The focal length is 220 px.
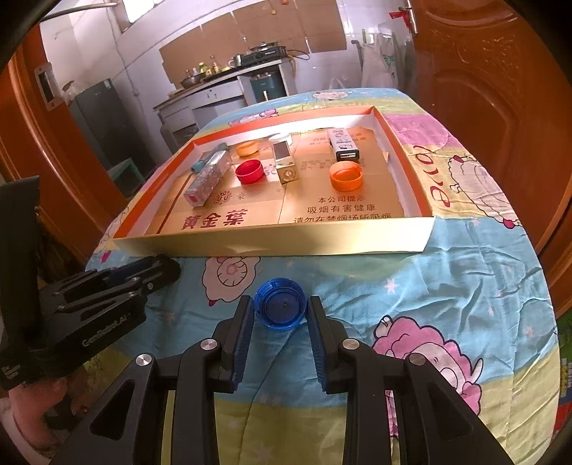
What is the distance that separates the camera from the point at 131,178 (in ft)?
6.893

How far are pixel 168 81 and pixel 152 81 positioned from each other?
0.235 m

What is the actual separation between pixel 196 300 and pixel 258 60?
163.6 centimetres

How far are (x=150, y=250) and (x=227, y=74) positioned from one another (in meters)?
1.635

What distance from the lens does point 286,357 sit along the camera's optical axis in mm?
113

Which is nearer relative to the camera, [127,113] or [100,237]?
[100,237]

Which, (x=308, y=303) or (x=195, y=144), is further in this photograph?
(x=195, y=144)

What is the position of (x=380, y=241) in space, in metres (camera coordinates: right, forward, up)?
(0.062, 0.128, 0.002)

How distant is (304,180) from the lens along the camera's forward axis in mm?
207

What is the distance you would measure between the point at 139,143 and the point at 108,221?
8.798 feet

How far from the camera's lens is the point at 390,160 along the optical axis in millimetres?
192

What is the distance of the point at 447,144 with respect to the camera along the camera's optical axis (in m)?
0.207

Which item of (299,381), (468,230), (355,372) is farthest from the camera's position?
(468,230)

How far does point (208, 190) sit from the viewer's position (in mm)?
232

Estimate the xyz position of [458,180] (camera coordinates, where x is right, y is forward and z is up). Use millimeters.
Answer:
(178, 162, 65)

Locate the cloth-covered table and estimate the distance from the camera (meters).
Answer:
(447, 286), 0.109 meters

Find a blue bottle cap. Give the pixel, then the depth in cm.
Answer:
(281,309), 12.2 cm

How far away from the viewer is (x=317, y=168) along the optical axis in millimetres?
213

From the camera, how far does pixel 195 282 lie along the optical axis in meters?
0.166
